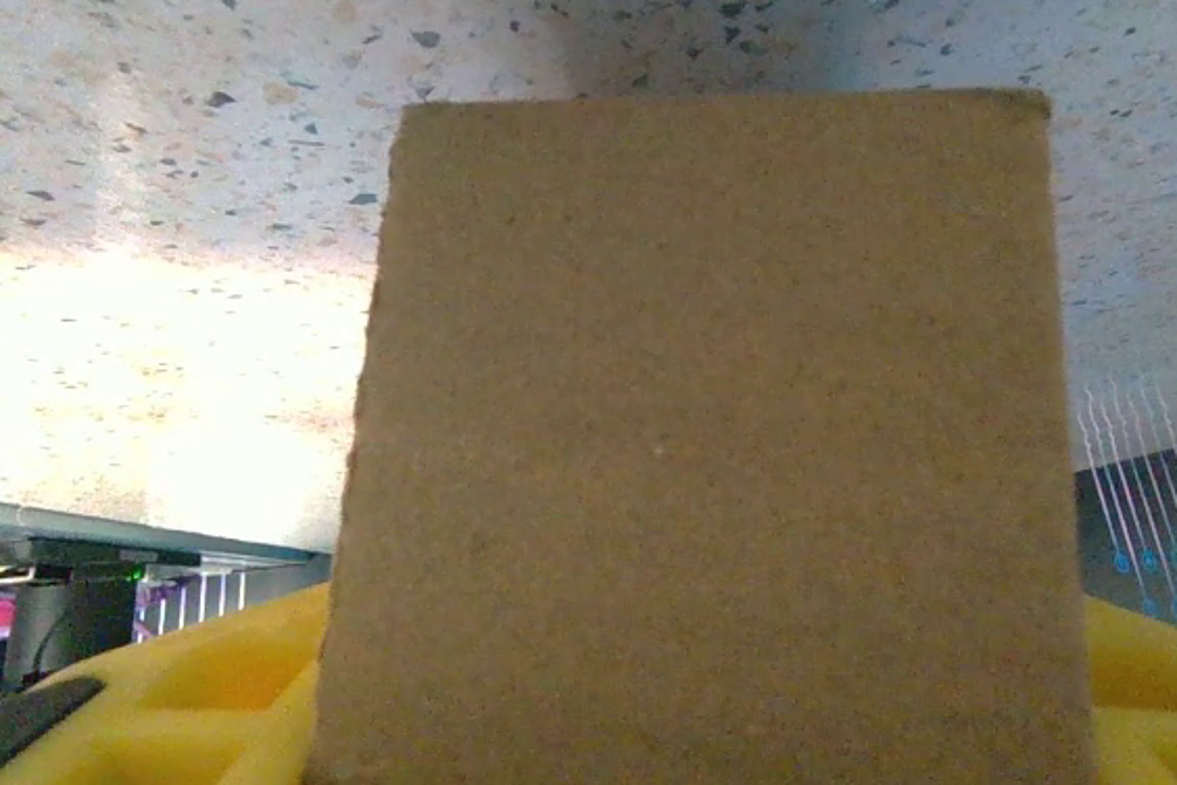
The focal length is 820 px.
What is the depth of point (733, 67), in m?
0.10
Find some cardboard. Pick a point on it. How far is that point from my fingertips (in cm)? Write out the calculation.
Where the fingertips would meet: pixel (678, 593), depth ≈ 9.3 cm
Cardboard: pixel (706, 506), depth ≈ 5.4 cm
Forward = object depth - fingertip depth = 5.4 - 9.3 = -3.9 cm
Right of the fingertips ≈ 0.1 cm
Down from the fingertips ≈ -2.0 cm
Total distance = √(forward² + right² + down²) = √((-3.9)² + 0.1² + (-2.0)²) = 4.4 cm
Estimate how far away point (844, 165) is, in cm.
5.8
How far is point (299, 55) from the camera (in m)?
0.09
